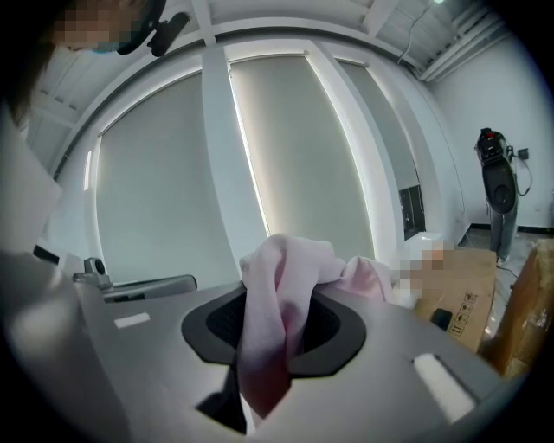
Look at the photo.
Question: Find the distance between the point at (290, 112) and the camera.
a. 0.814 metres b. 0.384 metres
Answer: a

Question: Find the distance between the point at (212, 252) and the camera.
a. 0.799 metres b. 0.373 metres
Answer: a

Question: How much farther away does the point at (256, 130) sit than the point at (222, 120)?
a. 0.082 metres b. 0.347 metres c. 0.168 metres d. 0.040 metres
Answer: c

Question: Give the depth of the point at (324, 239) relative to the camera.
a. 0.859 metres b. 1.249 metres c. 0.591 metres
Answer: a

Question: So how far away from us is the point at (369, 143) in this picture?
a. 0.323 metres b. 0.068 metres c. 0.148 metres d. 0.704 metres
Answer: d

